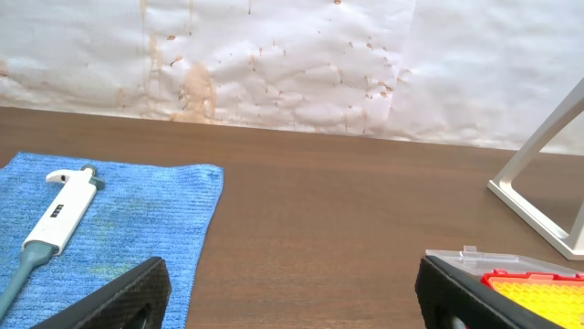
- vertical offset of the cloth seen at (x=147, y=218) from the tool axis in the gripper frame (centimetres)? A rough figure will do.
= 14 down
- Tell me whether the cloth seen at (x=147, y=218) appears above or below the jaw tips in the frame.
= Above
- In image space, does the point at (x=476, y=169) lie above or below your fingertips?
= Above
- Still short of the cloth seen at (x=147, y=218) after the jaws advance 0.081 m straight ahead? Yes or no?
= Yes
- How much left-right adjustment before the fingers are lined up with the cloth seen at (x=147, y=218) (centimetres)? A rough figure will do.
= 18 to the left
